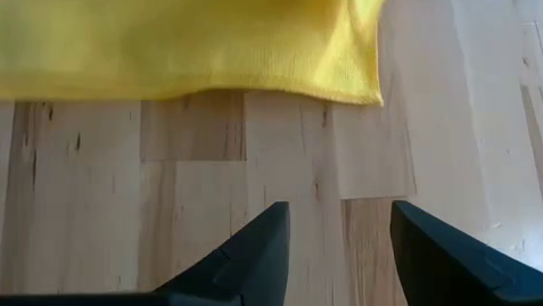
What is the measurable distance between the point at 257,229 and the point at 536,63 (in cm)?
24.6

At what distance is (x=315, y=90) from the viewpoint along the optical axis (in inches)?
7.04

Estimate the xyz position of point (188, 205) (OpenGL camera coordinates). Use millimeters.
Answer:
(-34, -22, -156)

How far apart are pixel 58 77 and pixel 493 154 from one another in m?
0.222

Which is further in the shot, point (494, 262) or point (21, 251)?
point (21, 251)

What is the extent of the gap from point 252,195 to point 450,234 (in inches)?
3.87

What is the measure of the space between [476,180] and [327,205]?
9.3 cm

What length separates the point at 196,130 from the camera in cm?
16.3

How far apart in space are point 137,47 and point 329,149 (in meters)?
0.097

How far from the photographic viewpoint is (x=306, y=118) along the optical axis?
17.8cm

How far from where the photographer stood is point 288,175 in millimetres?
169

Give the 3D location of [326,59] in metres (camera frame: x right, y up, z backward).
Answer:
(0.028, 0.047, -0.183)

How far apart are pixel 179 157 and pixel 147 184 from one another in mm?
17

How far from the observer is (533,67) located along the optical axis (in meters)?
0.230

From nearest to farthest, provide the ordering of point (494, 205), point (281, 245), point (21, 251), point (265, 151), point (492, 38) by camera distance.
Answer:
1. point (281, 245)
2. point (21, 251)
3. point (265, 151)
4. point (494, 205)
5. point (492, 38)

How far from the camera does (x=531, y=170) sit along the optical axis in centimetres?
21.0

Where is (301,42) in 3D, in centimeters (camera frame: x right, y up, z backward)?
(1.5, 5.4, -18.1)

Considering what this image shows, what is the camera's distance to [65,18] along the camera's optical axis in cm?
15.9

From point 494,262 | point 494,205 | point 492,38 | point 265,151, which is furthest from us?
point 492,38

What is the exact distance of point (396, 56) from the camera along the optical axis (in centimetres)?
20.1

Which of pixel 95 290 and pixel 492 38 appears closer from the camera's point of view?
pixel 95 290

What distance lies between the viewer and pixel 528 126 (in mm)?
217

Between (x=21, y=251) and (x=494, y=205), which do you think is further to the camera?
(x=494, y=205)
